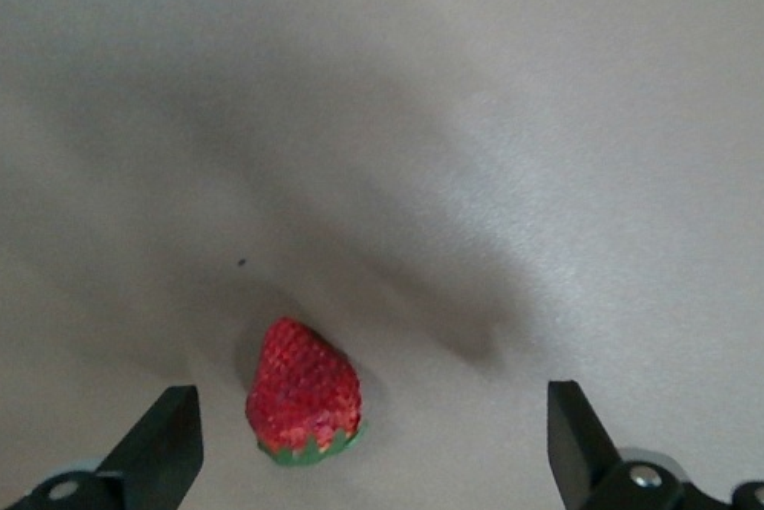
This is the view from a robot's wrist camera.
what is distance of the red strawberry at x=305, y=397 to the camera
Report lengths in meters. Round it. 0.15 m.
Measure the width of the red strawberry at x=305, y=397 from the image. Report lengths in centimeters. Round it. It measures about 3 cm.
